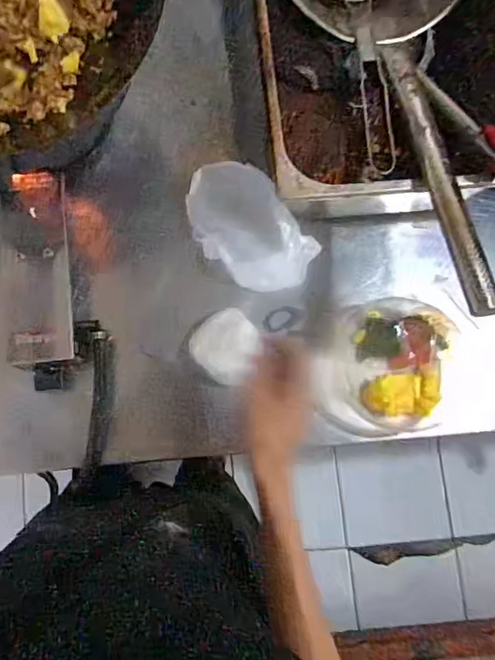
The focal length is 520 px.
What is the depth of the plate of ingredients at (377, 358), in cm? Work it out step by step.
Endpoints: (313, 358), (449, 357)
Real size ≈ 17.7 cm
Apparent size = √((449 - 313)² + (358 - 357)²) = 136 px
Depth = focal length × real size / apparent size = 520 × 17.7 / 136 = 67.7 cm
